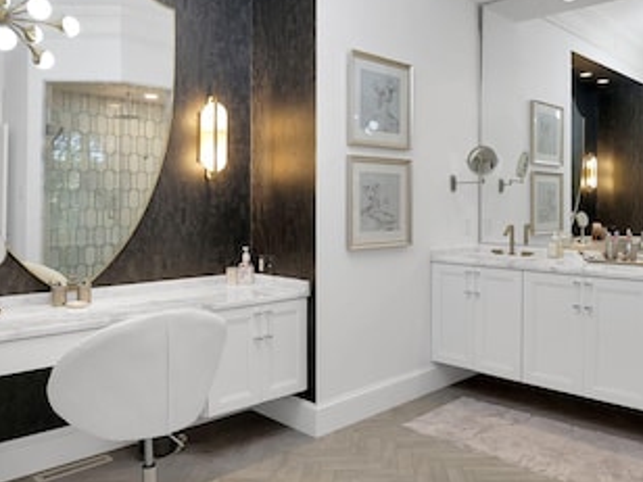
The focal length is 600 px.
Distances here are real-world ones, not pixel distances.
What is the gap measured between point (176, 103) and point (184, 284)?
3.40ft

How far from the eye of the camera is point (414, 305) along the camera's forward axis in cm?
399

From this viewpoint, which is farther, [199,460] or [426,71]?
[426,71]

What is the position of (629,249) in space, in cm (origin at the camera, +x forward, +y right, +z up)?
(340, 185, -5)

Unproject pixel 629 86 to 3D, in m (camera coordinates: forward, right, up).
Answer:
(3.49, 1.92, 0.96)

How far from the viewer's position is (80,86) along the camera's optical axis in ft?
10.4

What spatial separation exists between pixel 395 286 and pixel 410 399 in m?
0.75

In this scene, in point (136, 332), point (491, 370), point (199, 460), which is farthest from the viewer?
point (491, 370)

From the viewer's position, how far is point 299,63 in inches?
137

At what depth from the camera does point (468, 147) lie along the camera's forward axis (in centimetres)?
427

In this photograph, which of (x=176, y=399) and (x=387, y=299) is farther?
(x=387, y=299)

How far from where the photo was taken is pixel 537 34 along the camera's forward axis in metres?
4.00

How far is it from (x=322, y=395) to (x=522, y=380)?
123 centimetres

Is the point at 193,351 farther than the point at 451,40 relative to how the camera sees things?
No

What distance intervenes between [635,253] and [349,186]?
1.74m

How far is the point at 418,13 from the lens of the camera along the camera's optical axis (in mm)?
3909

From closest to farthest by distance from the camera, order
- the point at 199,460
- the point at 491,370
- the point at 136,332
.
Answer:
the point at 136,332 < the point at 199,460 < the point at 491,370

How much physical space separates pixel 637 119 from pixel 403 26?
62.6 inches

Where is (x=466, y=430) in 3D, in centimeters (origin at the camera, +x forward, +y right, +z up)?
(340, 84, -108)

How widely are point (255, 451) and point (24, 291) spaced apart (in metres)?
1.39

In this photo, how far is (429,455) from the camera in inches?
122

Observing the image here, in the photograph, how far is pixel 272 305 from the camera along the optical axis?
10.9ft

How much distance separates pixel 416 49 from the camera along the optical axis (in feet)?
12.8
